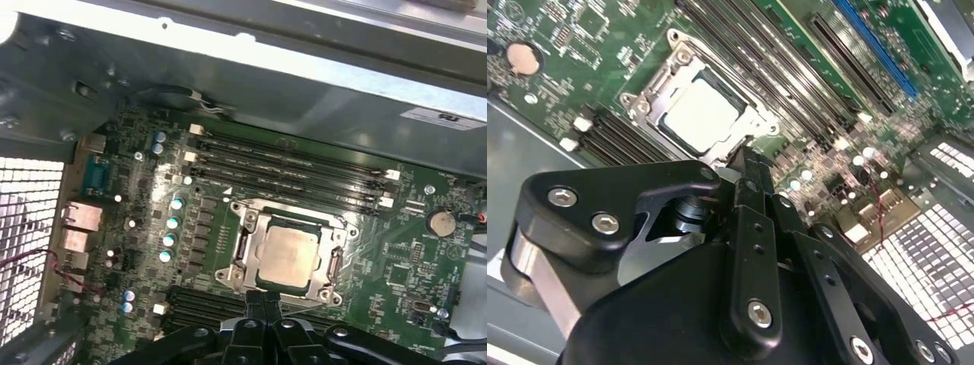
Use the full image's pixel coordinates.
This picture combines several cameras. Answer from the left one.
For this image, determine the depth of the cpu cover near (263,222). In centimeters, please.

approximately 22.9 cm

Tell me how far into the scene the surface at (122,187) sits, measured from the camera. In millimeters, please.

approximately 234 mm

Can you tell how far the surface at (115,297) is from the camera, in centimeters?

approximately 23.7 cm

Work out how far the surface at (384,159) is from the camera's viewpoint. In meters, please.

approximately 0.235 m

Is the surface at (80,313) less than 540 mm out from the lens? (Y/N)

Y

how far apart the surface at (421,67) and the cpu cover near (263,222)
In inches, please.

approximately 6.3 in

